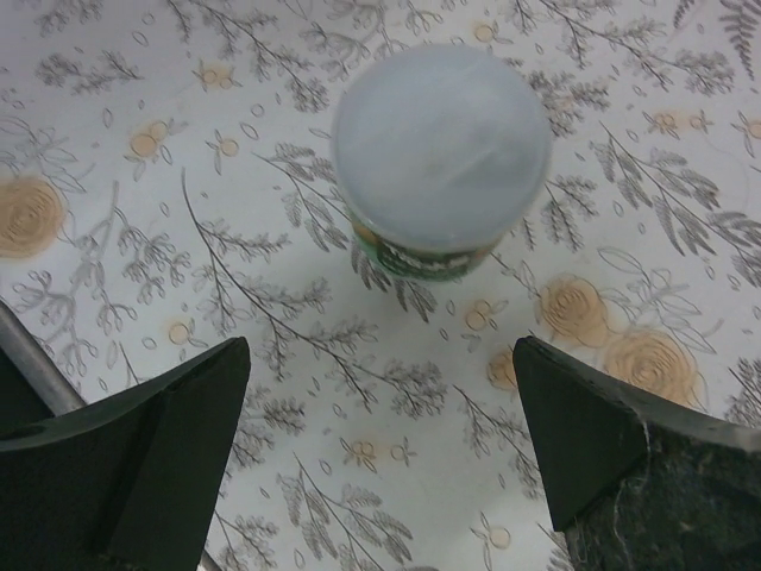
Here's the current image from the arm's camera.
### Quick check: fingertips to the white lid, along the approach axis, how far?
Depth-wise, along the approach, the white lid lies in front of the fingers by 1.8 inches.

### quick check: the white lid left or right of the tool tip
To grasp the white lid, the jaws have to slide right.

